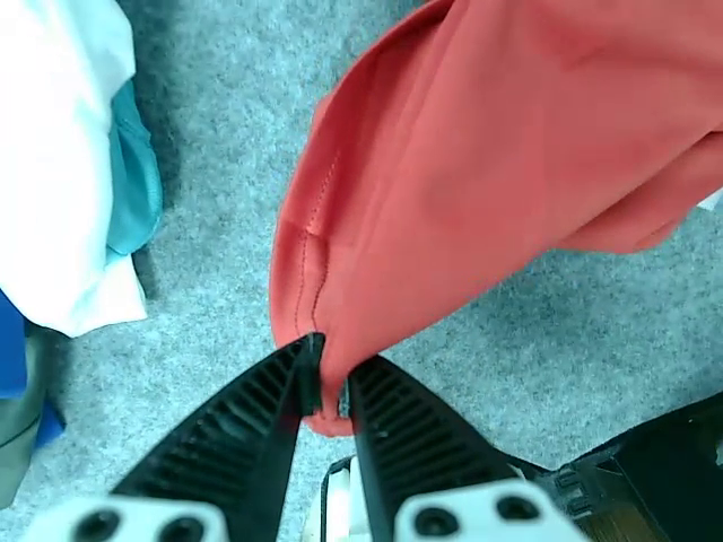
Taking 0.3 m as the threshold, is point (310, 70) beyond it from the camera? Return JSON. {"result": false}
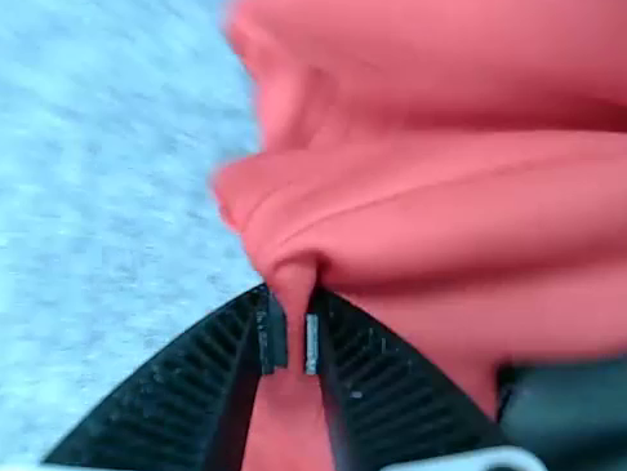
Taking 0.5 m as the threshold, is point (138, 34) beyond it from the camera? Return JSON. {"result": false}
